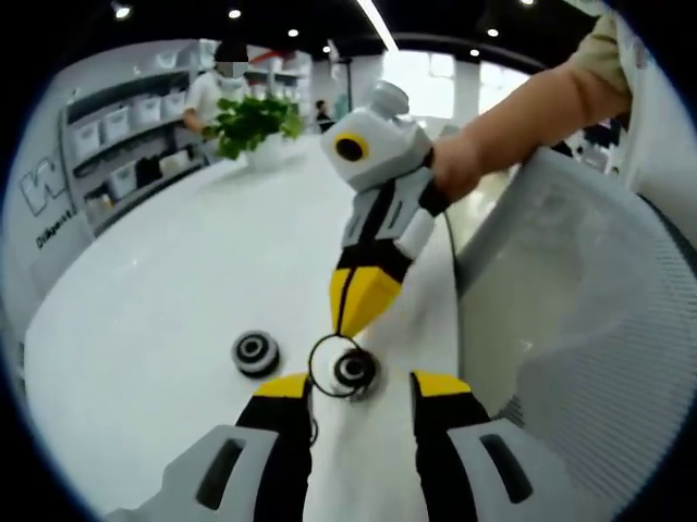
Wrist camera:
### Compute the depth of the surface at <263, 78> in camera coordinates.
Close to 229.4 centimetres.

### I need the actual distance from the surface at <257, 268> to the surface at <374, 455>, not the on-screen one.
Roughly 25.7 centimetres in a straight line.

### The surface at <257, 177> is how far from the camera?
Approximately 65.3 centimetres.

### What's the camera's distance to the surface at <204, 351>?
Close to 18.7 centimetres.

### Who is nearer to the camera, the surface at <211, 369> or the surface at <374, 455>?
The surface at <374, 455>, I think.

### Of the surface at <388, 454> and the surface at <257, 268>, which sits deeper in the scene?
The surface at <257, 268> is deeper.

